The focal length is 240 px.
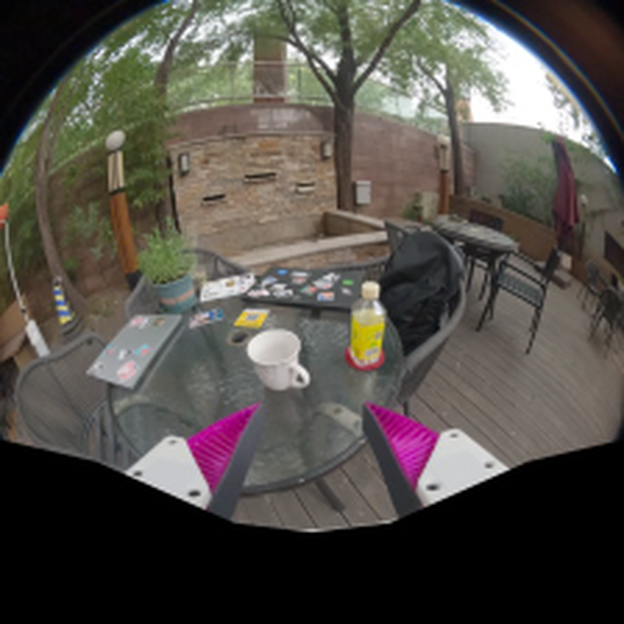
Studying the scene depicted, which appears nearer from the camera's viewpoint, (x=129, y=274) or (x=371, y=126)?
(x=129, y=274)

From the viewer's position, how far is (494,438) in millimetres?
873

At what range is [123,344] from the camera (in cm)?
51.5

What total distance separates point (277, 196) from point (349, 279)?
3.210 metres

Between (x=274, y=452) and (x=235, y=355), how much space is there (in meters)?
0.248

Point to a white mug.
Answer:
[279, 360]

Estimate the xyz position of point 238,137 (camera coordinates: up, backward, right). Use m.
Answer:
(2.515, -2.744, -1.097)

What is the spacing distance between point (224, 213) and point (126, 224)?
1.572 meters

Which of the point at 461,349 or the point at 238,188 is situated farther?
the point at 238,188

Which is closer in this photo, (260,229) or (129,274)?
(129,274)

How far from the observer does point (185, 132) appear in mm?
2381

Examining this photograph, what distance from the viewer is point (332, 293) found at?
71.1 cm

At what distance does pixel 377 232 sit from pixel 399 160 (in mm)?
2668

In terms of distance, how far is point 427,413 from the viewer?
3.717 ft

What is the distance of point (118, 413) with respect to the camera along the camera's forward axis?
12.90 inches

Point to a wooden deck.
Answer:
(516, 391)

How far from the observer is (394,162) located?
4032 millimetres

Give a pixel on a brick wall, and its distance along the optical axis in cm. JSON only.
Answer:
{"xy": [252, 168], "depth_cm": 307.1}

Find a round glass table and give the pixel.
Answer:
(196, 391)

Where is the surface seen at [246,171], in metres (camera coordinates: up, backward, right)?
(2.045, -3.055, -0.983)

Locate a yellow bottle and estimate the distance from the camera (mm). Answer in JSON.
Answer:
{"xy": [366, 330], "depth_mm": 435}

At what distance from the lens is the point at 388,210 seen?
14.762 ft
